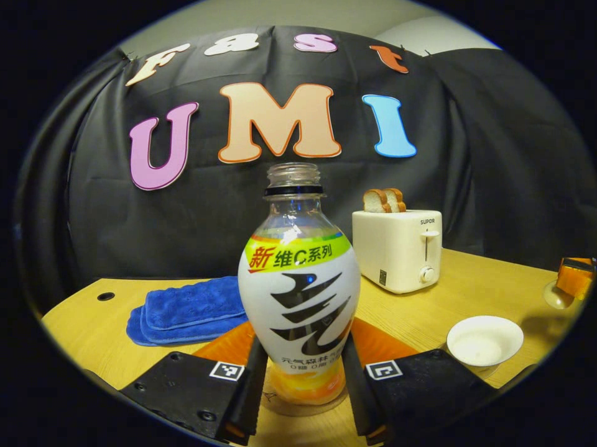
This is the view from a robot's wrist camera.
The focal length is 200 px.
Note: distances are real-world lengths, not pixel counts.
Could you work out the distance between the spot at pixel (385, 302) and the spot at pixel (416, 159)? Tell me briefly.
About 62.6 centimeters, straight-line.
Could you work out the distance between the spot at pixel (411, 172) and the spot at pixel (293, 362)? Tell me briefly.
About 75.3 centimeters, straight-line.
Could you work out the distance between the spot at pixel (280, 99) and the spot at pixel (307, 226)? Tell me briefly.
About 64.4 centimeters, straight-line.
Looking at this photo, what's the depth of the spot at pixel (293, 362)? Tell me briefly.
Roughly 8.8 centimeters.
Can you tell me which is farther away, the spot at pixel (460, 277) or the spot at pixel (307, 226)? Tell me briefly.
The spot at pixel (460, 277), I'd say.
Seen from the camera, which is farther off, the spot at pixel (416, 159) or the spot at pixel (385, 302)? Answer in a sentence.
The more distant is the spot at pixel (416, 159).
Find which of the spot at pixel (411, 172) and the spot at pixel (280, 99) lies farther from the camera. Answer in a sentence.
That's the spot at pixel (411, 172).
